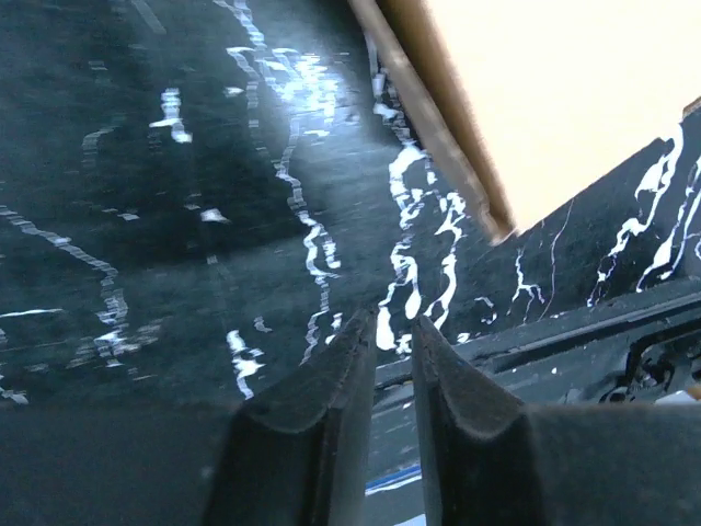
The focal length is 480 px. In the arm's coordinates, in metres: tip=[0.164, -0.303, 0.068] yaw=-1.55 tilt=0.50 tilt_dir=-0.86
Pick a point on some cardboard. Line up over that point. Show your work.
Cardboard: at (544, 84)
Spot straight below the gripper: (341, 245)
Error right in the picture ≈ 0.036 m
Error up in the picture ≈ 0.070 m
Picture right, in the arm's axes = (cos(yaw), sin(yaw)) = (cos(-1.55), sin(-1.55)) = (0.021, -1.000)
Picture up, in the arm's axes = (-sin(yaw), cos(yaw)) = (1.000, 0.021)
Move = error right × picture right + error up × picture up = 0.036 × (0.021, -1.000) + 0.070 × (1.000, 0.021) = (0.071, -0.035) m
New position = tip + move = (0.164, -0.303) + (0.071, -0.035) = (0.235, -0.338) m
Length of the move = √(0.071² + (-0.035)²) = 0.079 m
Lined up already (within 0.02 m)? 0.079 ≥ 0.02, so no
